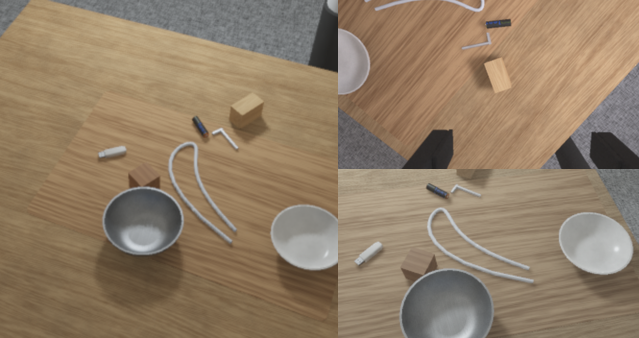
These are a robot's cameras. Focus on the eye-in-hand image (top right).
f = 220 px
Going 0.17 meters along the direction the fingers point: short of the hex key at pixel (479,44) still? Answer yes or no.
yes

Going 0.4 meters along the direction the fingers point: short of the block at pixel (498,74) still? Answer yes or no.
no

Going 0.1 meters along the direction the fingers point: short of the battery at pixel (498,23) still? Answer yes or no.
yes

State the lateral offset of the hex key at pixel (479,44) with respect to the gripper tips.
2.5 inches left

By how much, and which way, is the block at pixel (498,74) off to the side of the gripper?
1.0 inches left

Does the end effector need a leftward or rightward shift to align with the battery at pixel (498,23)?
left

